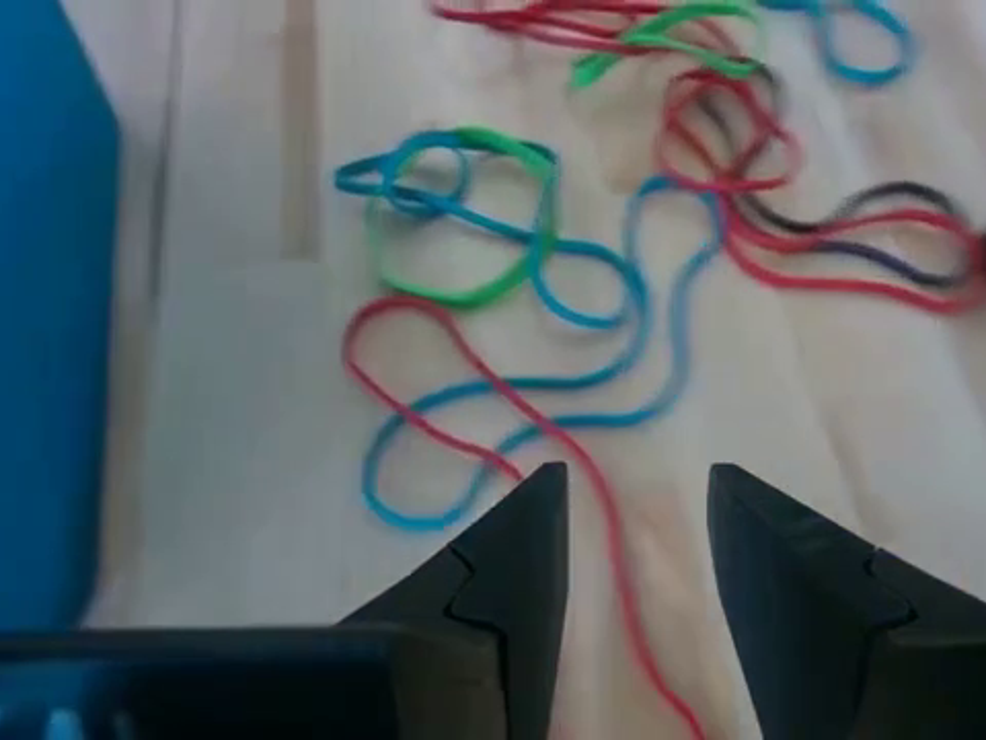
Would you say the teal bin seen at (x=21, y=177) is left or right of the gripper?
left

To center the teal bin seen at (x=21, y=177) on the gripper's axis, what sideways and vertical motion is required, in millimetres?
129 to the left and 47 up

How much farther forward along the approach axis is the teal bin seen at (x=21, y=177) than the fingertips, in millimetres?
49

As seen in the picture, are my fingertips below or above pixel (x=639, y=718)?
above

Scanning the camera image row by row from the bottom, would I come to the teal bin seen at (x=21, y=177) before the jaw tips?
no

